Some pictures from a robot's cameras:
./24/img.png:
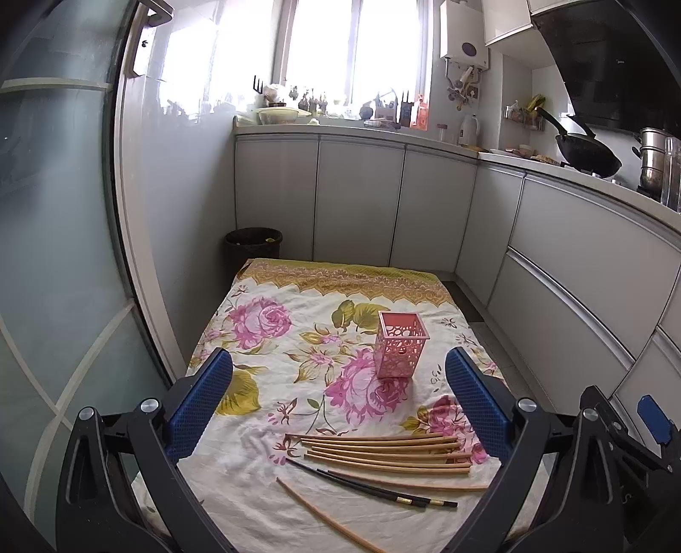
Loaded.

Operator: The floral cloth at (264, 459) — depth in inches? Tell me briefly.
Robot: 11 inches or so.
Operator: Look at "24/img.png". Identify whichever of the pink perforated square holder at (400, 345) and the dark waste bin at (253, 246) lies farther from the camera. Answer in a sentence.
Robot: The more distant is the dark waste bin.
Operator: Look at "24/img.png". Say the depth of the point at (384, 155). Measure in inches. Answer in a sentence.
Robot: That's 44 inches.
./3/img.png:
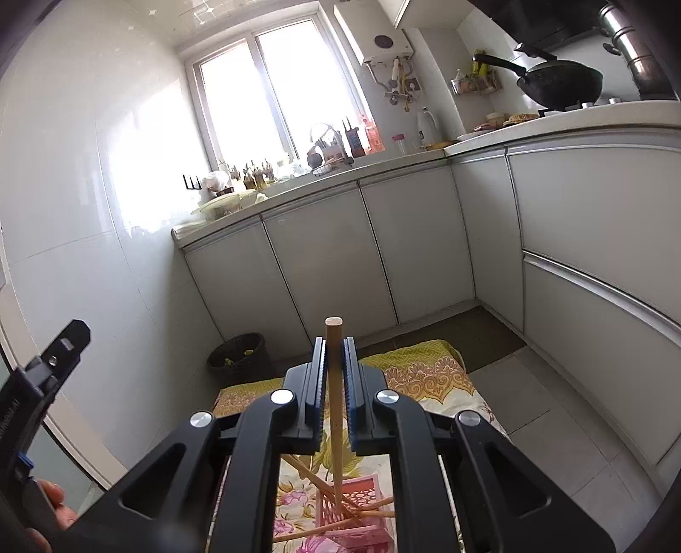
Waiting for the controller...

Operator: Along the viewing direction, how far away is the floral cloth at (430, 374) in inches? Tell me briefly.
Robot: Roughly 19 inches.
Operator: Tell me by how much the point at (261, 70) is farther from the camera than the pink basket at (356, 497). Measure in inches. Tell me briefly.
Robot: Around 42 inches deeper.
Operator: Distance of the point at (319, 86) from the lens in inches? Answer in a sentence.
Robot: It's 54 inches away.
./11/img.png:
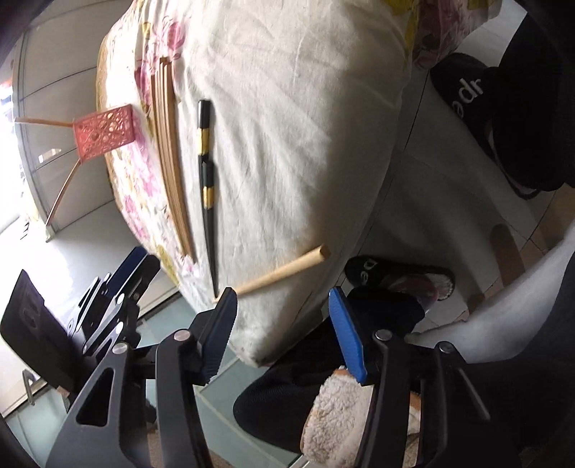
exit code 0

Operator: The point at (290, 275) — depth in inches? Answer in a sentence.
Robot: Its depth is about 5 inches.
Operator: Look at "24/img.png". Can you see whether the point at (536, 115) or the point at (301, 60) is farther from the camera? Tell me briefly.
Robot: The point at (301, 60), by depth.
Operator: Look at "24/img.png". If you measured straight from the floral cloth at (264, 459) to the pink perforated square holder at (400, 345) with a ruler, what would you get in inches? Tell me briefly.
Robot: 11 inches or so.
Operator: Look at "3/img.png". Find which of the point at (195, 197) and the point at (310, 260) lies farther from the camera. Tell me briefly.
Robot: The point at (195, 197).
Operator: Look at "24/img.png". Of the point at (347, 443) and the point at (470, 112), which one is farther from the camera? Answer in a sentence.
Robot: The point at (470, 112) is deeper.
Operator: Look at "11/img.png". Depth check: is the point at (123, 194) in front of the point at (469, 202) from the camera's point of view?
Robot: No
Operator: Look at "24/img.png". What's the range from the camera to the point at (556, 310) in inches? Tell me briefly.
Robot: Around 25 inches.
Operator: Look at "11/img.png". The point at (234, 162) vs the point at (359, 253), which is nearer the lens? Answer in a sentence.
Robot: The point at (234, 162) is closest.
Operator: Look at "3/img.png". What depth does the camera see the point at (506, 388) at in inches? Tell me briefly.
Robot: Close to 27 inches.
